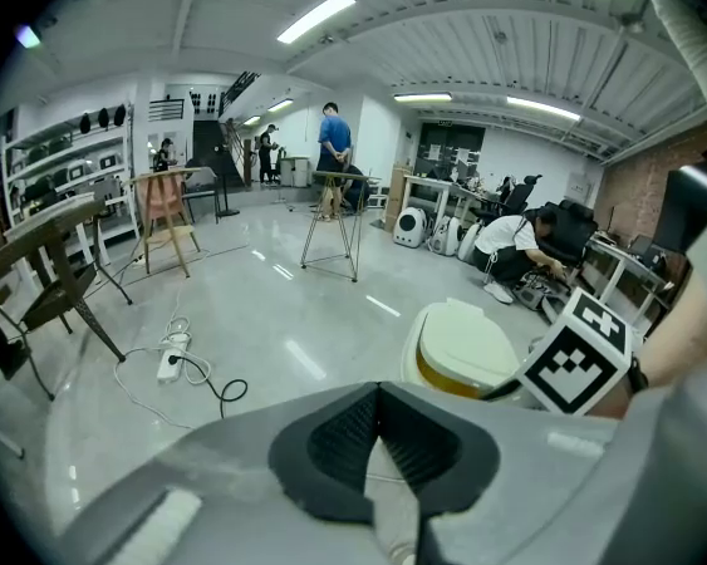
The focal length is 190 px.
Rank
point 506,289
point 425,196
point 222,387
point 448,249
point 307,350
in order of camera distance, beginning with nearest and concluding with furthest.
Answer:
point 222,387 → point 307,350 → point 506,289 → point 448,249 → point 425,196

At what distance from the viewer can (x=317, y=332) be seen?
85.8 cm

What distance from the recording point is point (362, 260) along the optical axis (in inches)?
62.94

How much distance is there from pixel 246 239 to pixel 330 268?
3.550 feet

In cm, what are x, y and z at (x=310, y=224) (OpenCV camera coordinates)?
(-57.5, -77.9, 246.7)

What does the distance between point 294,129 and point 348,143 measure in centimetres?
332.4

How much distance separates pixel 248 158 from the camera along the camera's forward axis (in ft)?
14.576

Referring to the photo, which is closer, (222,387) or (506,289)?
(222,387)

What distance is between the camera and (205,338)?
74.2 centimetres

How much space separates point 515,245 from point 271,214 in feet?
10.384

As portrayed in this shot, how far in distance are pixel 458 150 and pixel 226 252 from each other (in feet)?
16.774

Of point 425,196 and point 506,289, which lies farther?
point 425,196

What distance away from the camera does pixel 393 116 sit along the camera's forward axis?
333.2 centimetres

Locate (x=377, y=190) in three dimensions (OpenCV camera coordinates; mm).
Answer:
(510, -2070, 3975)

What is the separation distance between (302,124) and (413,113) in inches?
110.20

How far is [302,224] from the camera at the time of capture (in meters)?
2.452

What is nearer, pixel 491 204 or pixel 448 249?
pixel 448 249

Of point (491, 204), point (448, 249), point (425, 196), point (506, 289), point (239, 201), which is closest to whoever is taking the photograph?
point (506, 289)

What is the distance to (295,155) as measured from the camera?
4.494 metres

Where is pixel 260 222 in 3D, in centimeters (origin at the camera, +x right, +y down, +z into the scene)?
(-126.2, -80.2, 240.1)

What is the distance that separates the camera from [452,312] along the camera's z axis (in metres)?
0.407

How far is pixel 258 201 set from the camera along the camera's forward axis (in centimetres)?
353.7

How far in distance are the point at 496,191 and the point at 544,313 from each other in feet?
7.920
